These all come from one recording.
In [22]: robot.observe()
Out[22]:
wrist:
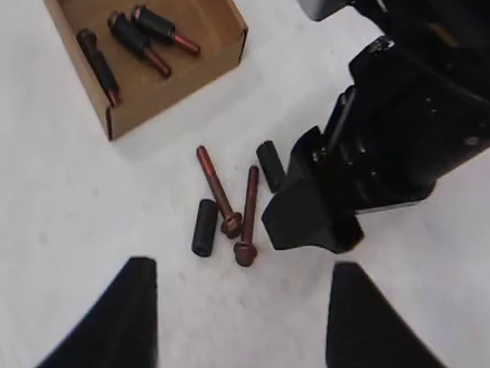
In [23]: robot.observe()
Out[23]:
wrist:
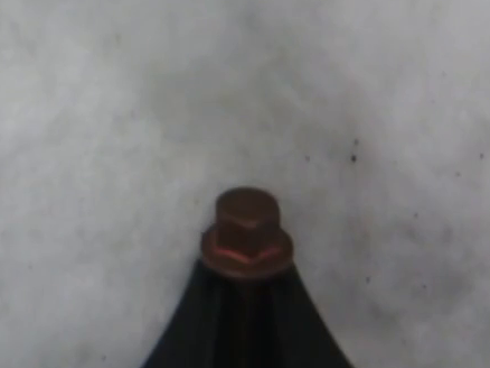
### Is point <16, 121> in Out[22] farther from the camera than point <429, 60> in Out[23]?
Yes

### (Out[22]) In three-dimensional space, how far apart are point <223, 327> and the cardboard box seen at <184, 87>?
19.2 cm

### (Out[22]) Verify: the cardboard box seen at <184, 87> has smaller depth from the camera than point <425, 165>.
No

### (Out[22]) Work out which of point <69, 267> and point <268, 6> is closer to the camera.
Point <69, 267>

